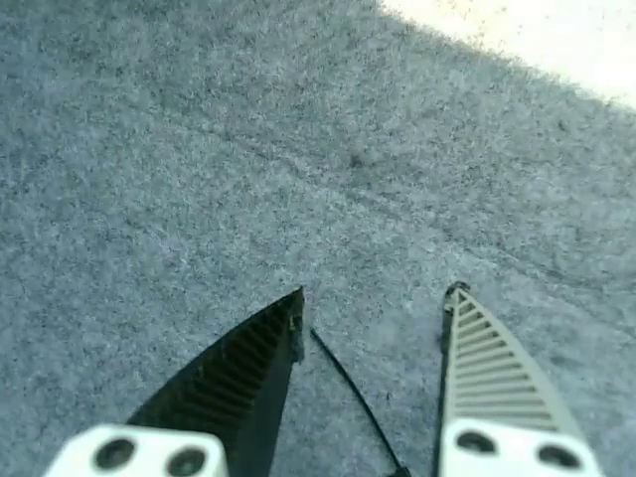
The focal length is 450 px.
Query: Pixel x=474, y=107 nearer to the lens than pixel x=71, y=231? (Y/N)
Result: Y
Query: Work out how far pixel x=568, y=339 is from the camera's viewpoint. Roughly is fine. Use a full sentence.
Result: From where the picture was taken, pixel x=568, y=339 is about 146mm away.
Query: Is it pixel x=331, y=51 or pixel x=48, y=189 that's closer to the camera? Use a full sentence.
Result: Between pixel x=331, y=51 and pixel x=48, y=189, the one more in the foreground is pixel x=331, y=51.
